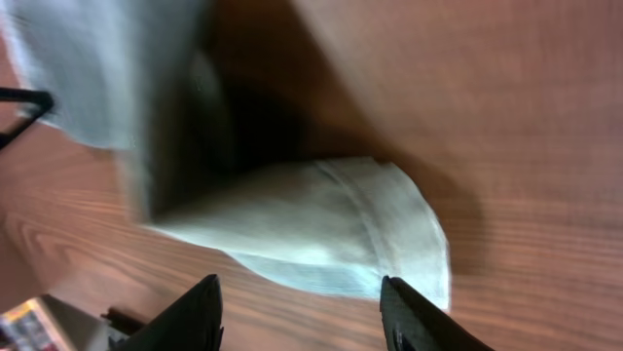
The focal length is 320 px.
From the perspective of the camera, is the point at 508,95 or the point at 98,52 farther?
the point at 98,52

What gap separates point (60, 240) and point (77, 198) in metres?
0.181

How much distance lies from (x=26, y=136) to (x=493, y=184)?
557 mm

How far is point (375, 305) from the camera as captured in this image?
22.0 cm

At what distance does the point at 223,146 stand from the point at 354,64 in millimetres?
101

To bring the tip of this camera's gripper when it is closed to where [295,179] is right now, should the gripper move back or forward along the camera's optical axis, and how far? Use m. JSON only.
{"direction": "forward", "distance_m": 0.081}

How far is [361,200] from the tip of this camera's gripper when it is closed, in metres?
0.078

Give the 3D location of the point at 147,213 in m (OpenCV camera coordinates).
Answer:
(-0.085, 0.020, 0.166)

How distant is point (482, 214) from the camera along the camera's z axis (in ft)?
0.514

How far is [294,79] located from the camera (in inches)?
7.11

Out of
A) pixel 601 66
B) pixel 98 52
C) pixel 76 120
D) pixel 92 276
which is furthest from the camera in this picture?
pixel 92 276

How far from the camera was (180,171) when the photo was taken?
186 millimetres

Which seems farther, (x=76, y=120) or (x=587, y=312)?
(x=76, y=120)

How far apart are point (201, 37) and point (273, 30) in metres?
0.050

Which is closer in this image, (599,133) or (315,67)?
(599,133)

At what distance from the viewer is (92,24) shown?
9.76 inches

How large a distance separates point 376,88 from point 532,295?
0.133m

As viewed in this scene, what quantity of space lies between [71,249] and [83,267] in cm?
3.8

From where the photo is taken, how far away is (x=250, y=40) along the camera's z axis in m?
0.185

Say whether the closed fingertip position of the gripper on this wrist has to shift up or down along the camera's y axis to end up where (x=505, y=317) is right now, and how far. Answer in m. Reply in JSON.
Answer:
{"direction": "down", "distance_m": 0.044}

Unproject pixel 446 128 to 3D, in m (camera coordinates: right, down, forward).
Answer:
(0.065, -0.022, 0.149)

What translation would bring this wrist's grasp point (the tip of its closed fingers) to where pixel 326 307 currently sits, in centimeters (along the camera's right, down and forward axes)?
(1.4, 6.9, 15.2)

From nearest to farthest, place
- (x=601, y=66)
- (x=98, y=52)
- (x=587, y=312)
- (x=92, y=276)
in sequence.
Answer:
(x=601, y=66) < (x=587, y=312) < (x=98, y=52) < (x=92, y=276)

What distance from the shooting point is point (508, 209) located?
0.149 meters

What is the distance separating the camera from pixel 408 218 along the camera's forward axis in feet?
0.544

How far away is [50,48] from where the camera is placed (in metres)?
0.294

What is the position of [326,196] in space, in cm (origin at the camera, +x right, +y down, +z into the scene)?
(1.0, 1.2, 16.7)
